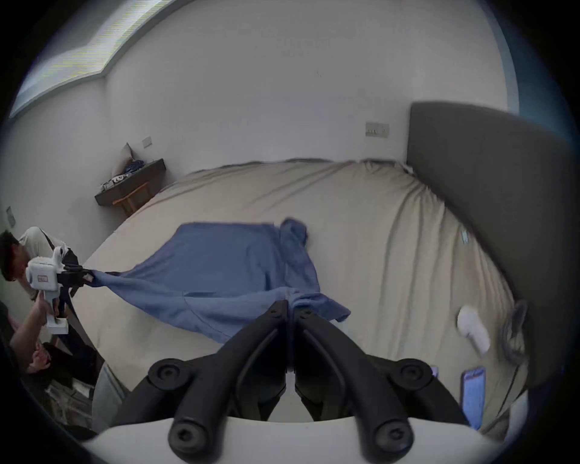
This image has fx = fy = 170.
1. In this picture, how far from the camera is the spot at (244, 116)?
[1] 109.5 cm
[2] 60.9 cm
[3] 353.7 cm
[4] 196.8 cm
1
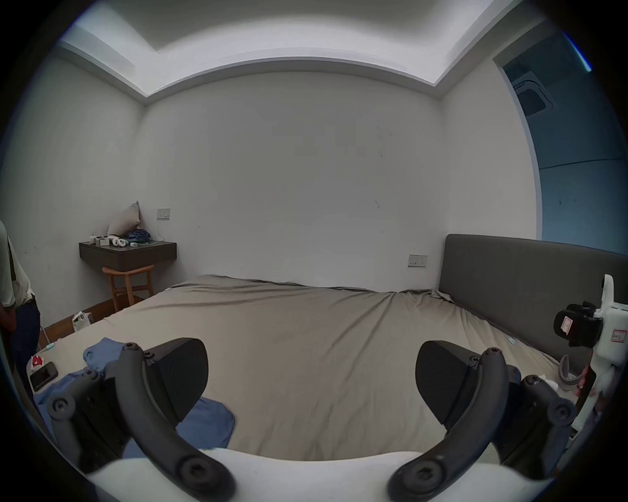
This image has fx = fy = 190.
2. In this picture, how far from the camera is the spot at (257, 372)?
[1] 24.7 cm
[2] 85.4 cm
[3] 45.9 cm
3
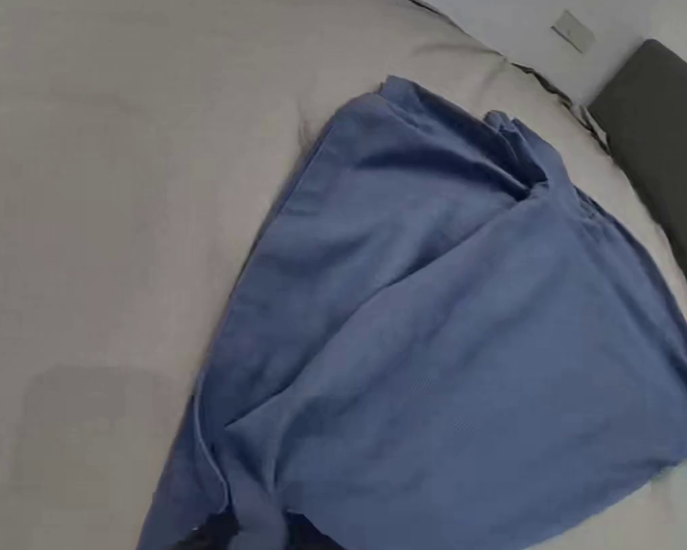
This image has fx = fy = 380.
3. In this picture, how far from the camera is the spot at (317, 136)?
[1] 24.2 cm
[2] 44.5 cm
1
